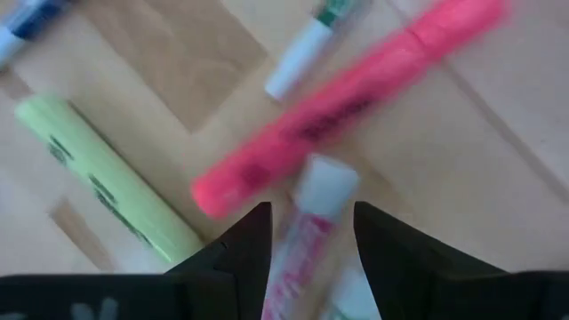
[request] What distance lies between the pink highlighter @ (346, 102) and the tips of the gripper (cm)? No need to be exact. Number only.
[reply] 4
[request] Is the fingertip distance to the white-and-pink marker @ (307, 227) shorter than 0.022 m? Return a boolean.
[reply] true
